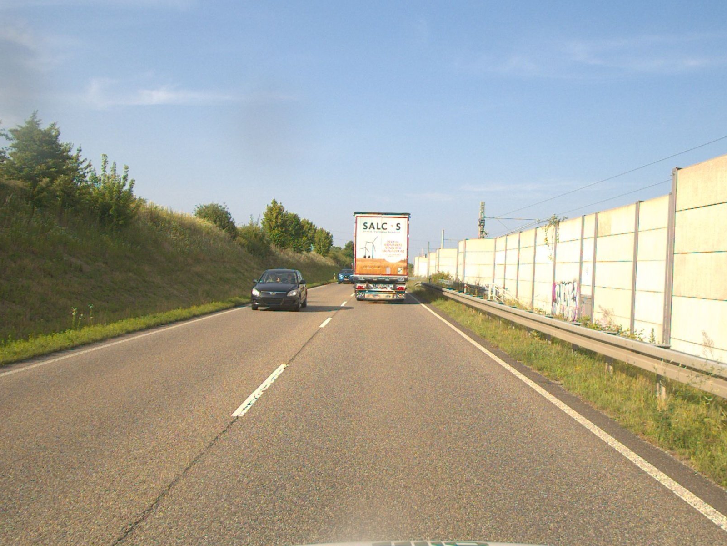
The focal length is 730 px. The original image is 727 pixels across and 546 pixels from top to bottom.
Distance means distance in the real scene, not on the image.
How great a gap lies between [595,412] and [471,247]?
54195mm

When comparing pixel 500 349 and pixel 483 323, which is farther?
pixel 483 323

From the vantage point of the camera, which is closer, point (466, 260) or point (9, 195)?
point (9, 195)

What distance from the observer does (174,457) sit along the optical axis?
588 cm

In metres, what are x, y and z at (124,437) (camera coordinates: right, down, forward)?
(-2.09, 1.37, 6.50)

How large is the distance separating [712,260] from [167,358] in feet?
38.7

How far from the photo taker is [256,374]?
10467 mm

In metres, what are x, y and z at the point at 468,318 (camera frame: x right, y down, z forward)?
(3.20, 1.32, 22.27)

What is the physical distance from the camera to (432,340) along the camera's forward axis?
16.3m

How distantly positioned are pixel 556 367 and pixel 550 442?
473 cm

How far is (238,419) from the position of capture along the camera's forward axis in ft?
24.2

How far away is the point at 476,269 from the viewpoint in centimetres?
6082

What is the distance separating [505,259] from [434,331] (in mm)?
35319

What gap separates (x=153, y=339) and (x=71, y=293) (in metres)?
7.84

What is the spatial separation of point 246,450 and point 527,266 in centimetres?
4061

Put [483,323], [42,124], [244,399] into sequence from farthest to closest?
[42,124]
[483,323]
[244,399]

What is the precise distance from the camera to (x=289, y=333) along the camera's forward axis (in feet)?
56.0

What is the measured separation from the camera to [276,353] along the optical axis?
1324cm

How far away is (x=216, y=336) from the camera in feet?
52.8

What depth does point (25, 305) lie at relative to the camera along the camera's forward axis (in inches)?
736

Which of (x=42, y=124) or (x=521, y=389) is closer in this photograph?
(x=521, y=389)

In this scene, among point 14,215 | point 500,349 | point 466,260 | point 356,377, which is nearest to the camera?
point 356,377

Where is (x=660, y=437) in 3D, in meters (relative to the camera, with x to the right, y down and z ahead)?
(2.75, 1.45, 6.69)
